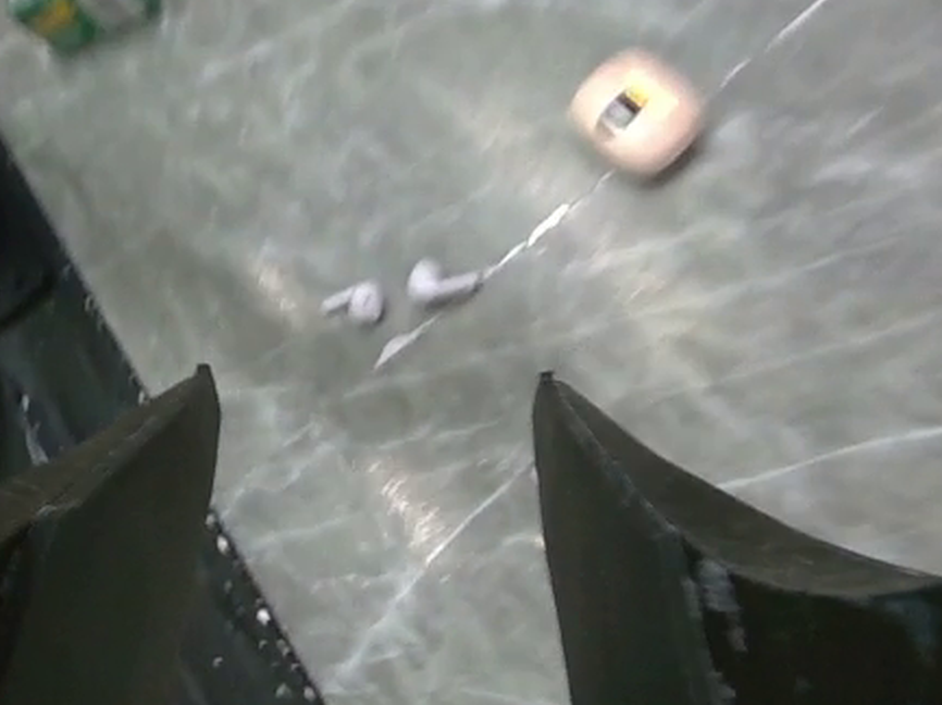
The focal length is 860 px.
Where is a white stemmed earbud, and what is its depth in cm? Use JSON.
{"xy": [434, 288], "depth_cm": 38.6}
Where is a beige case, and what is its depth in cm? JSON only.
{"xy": [664, 125], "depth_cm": 35.9}
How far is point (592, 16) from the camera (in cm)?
40.7
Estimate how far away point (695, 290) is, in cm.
36.0
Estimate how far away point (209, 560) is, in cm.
39.7
